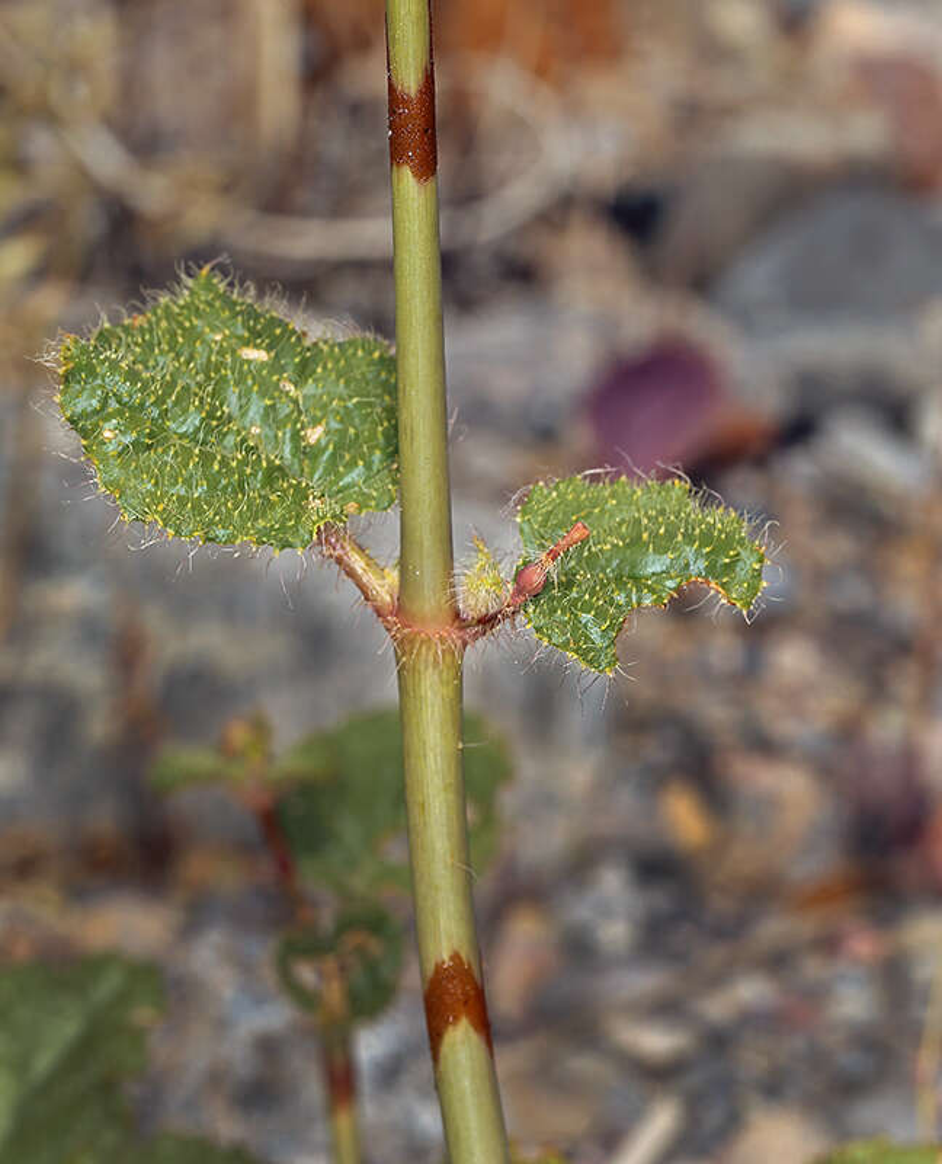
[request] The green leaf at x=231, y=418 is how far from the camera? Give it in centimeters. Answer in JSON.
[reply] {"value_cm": 20.8}
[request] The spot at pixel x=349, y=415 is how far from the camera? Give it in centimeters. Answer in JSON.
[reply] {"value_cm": 21.3}
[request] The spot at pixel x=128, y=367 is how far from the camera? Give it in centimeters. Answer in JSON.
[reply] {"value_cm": 20.2}
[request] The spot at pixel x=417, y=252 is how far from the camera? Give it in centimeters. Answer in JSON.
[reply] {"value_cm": 18.2}
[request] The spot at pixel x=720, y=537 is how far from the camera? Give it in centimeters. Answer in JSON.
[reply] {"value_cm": 20.1}
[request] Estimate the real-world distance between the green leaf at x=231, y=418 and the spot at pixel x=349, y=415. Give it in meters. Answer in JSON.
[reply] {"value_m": 0.011}
